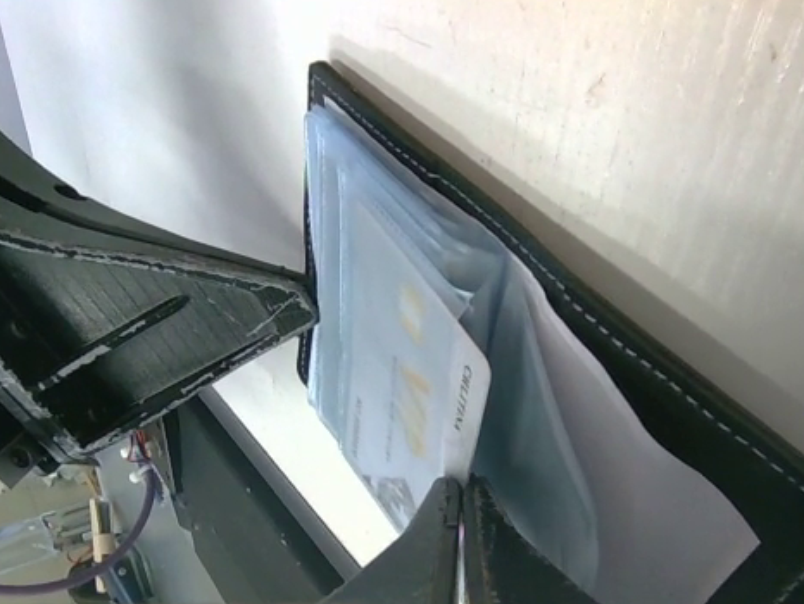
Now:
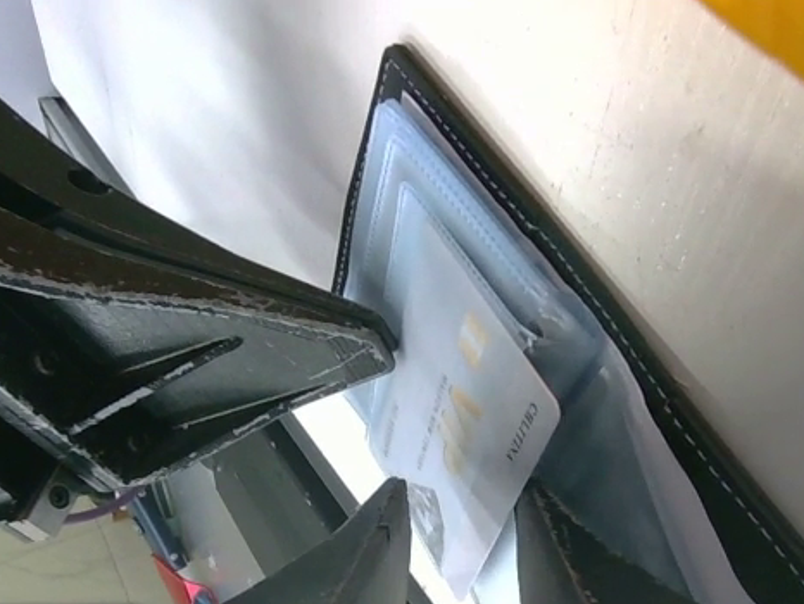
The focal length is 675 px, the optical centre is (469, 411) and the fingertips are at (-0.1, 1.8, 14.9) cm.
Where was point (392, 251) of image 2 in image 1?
[340, 240]
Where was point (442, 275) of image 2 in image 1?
[378, 252]
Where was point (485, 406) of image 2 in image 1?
[431, 379]
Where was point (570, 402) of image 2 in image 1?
[491, 344]
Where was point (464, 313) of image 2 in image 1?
[400, 284]
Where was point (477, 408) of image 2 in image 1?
[424, 383]
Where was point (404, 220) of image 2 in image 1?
[346, 204]
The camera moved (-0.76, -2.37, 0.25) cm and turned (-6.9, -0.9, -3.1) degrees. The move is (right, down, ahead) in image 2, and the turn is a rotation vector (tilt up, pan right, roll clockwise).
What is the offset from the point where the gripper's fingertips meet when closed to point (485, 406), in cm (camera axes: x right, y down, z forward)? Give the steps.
Match in image 1: (431, 379)
Lens distortion: small
Without the rotation = (431, 379) rotated by (6.9, 0.9, 3.1) degrees = (445, 295)
Shift in y = 295 - 406 = -111 px
Pixels from centre = 295 - 411 = -116 px
Depth = (focal length * move down - pixels from centre * move ahead) / shift = (675 * (-2.37) - (-116) * 0.25) / (-111) = (-1599.75 - (-29)) / (-111) = -1570.75 / (-111) = 14.2 cm
Right of the camera = (x - centre x) * depth / focal length = (485 - 469) * 14.2 / 675 = 0.3 cm
Down from the camera = (y - centre y) * depth / focal length = (406 - 411) * 14.2 / 675 = -0.1 cm
From the fingertips = (right, down, depth) - fingertips = (0.3, -0.1, 14.2) - (-0.1, 1.8, 14.9) = (0.4, -1.9, -0.7) cm
Between the fingers? no
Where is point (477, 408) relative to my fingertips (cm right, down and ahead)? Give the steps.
Match in image 1: (424, 383)
Lens distortion: small
Without the rotation = (424, 383) rotated by (6.9, 0.9, 3.1) degrees = (438, 299)
Shift in y = 299 - 408 = -109 px
Pixels from centre = 299 - 411 = -112 px
Depth = (focal length * move down - pixels from centre * move ahead) / shift = (675 * (-2.37) - (-112) * 0.25) / (-109) = (-1599.75 - (-28)) / (-109) = -1571.75 / (-109) = 14.4 cm
Right of the camera = (x - centre x) * depth / focal length = (477 - 469) * 14.4 / 675 = 0.2 cm
Down from the camera = (y - centre y) * depth / focal length = (408 - 411) * 14.4 / 675 = -0.1 cm
From the fingertips = (right, down, depth) - fingertips = (0.2, -0.1, 14.4) - (-0.1, 1.8, 14.9) = (0.3, -1.9, -0.5) cm
Between the fingers? maybe
